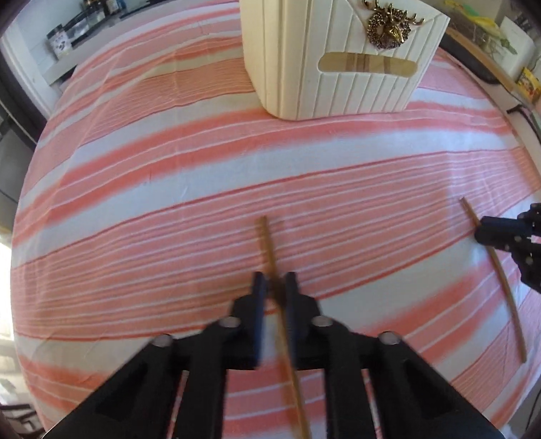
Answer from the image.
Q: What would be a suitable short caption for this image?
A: Gripper above a stick on striped cloth
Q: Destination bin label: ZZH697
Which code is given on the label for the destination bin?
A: ZZH697
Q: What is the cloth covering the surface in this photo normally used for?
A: It is normally used to cover and protect a table.
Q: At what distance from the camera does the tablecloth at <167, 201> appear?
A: 14.3cm, roughly.
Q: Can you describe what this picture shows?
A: A black gripper is over a thin wooden stick on a striped cloth, with another stick and a second black gripper at the right and a pale ribbed container at the top.
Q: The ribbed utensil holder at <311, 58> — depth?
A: About 11.4cm from the camera.
